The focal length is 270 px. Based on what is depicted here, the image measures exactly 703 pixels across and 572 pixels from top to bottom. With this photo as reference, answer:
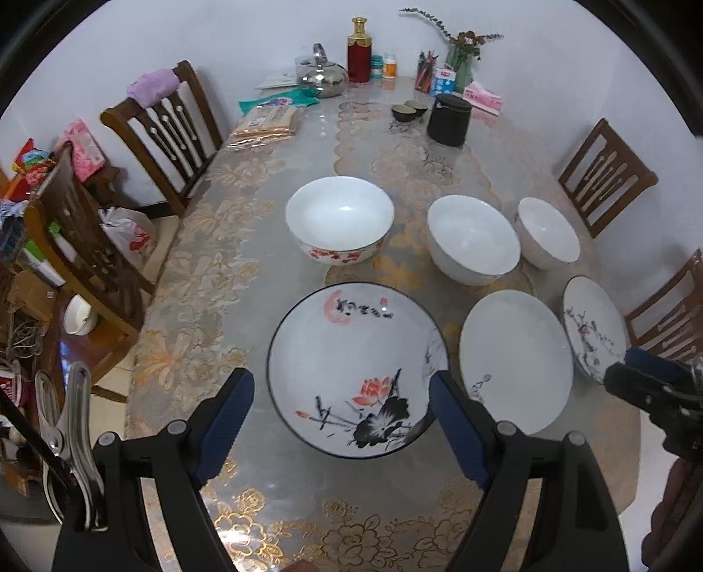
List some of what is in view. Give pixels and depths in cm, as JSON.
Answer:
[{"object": "round lotus-painted ceramic plate", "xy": [357, 368], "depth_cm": 27.3}]

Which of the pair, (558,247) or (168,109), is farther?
(168,109)

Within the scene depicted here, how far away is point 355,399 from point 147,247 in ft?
5.051

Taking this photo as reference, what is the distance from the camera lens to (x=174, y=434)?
66 millimetres

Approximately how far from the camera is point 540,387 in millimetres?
256

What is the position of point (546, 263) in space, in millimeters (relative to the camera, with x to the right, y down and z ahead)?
(290, -52, 294)

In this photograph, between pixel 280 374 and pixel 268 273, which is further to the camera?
pixel 268 273

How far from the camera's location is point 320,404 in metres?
0.256

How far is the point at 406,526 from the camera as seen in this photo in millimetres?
199

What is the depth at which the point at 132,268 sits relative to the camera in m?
0.797

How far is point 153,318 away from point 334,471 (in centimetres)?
30.4

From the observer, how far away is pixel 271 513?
0.681 ft

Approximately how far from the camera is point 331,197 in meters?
0.340

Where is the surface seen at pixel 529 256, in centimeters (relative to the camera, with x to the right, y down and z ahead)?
(27.2, -6.3, 31.2)

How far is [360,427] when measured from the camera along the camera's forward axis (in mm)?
245

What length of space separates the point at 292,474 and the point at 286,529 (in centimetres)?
6.8

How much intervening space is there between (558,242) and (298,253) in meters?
0.407

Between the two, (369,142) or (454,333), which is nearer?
(454,333)
